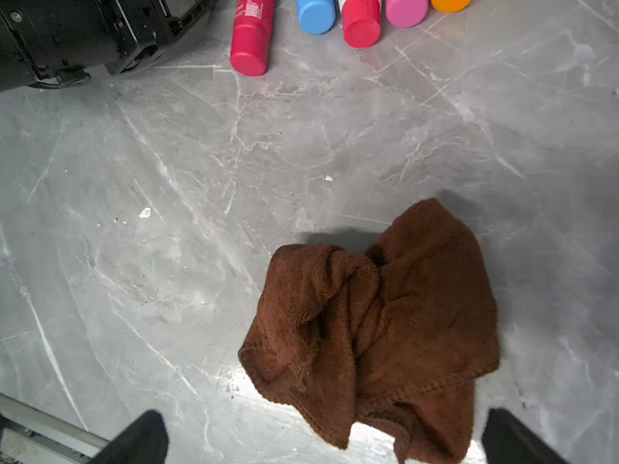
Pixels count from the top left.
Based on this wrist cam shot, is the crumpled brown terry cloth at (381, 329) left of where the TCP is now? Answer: Nope
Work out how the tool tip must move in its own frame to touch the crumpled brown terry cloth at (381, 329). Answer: Right by 0.042 m; down by 0.050 m; forward by 0.099 m
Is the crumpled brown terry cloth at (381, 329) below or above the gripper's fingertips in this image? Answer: Above
